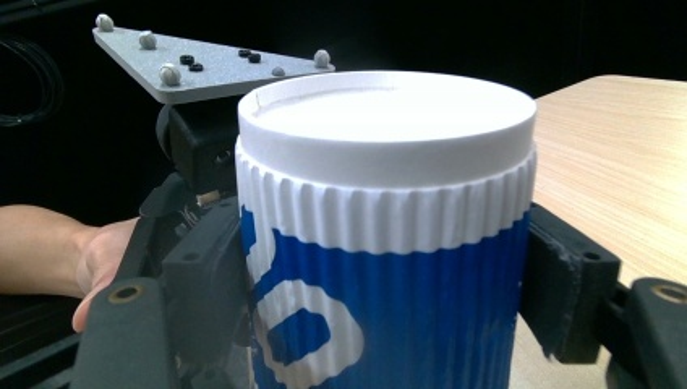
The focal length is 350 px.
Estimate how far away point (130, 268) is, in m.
0.110
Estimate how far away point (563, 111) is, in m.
0.464
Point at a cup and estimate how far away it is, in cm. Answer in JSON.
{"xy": [389, 243], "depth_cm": 5.8}
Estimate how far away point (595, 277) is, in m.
0.068
